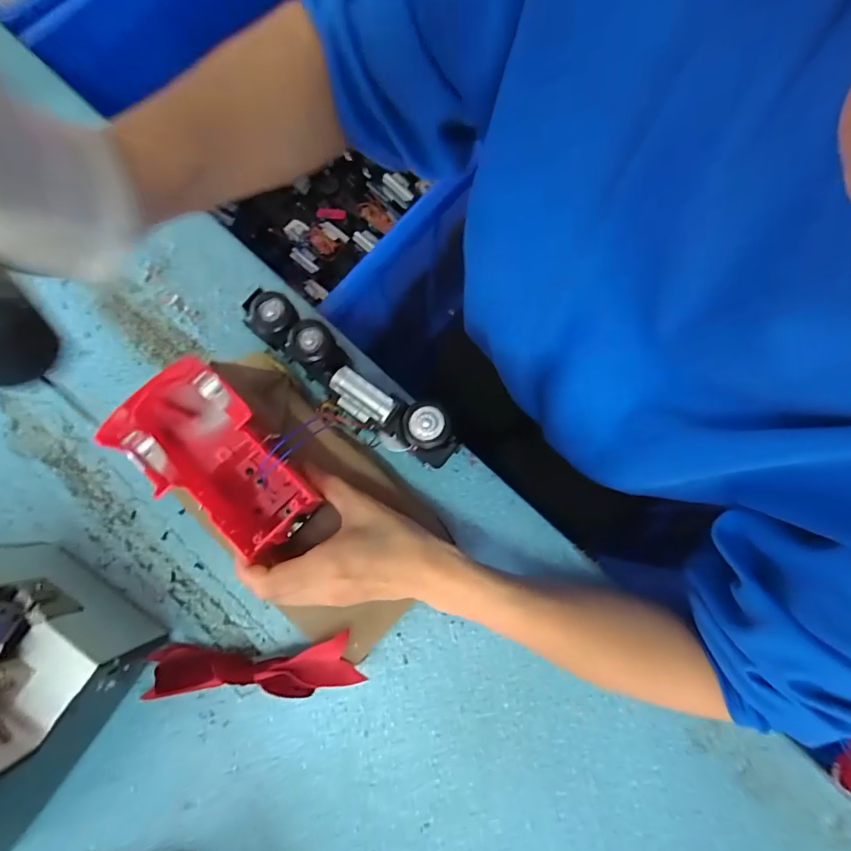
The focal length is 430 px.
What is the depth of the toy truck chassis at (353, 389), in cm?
32.4
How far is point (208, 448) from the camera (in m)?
0.26
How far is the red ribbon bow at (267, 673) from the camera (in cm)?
32.0
